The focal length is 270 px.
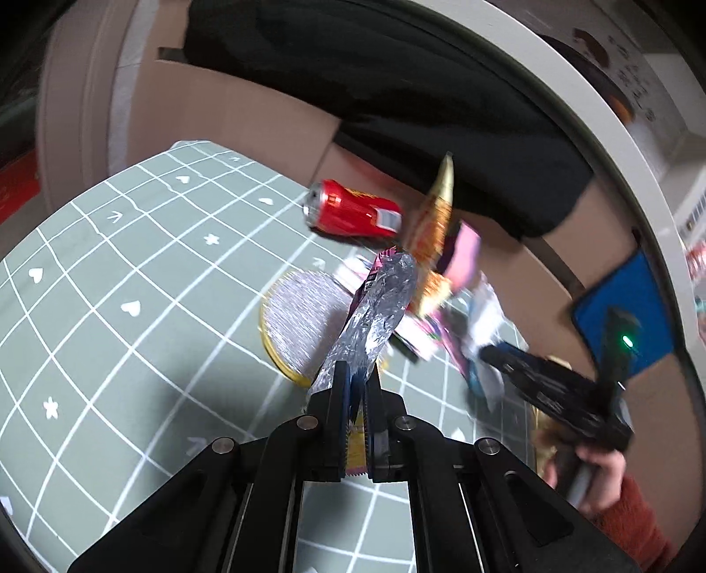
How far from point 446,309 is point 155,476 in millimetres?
335

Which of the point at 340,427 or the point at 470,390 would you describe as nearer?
the point at 340,427

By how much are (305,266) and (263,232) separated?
57 millimetres

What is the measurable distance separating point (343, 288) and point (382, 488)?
163 millimetres

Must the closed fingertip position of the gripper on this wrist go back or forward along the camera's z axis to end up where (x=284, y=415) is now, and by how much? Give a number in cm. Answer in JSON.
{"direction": "forward", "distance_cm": 2.8}

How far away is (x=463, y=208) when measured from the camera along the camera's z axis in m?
0.317

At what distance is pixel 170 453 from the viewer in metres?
0.108

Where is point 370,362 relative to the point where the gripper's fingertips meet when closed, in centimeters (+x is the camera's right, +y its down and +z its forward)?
(0.8, -0.6, -1.2)

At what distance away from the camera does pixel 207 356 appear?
0.157m

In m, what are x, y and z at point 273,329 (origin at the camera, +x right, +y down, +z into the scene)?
(-0.055, 0.021, 0.180)

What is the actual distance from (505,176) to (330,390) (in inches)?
11.72

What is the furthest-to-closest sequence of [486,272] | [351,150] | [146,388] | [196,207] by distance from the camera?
[486,272], [351,150], [196,207], [146,388]

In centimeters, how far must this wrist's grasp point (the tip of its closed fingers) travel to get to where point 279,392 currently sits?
6.7

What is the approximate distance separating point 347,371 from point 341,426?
0.034 metres

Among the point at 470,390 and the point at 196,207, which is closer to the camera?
the point at 196,207

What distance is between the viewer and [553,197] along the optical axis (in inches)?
9.72

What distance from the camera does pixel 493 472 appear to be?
0.054 meters

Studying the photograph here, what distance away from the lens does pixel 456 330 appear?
309 millimetres

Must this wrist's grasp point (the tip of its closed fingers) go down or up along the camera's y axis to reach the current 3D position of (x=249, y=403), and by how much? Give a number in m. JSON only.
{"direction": "down", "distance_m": 0.032}

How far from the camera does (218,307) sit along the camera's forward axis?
18.2cm

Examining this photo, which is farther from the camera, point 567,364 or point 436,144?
point 567,364

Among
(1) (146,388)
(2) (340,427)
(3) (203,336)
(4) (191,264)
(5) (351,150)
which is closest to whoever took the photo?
(2) (340,427)

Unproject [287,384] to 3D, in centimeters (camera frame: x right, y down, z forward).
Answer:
(-4.5, 5.8, 17.4)

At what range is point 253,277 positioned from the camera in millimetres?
215

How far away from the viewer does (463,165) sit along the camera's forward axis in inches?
10.41

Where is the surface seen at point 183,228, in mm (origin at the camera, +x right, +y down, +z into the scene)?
(-155, -63, 206)

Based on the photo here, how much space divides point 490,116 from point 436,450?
0.326 m
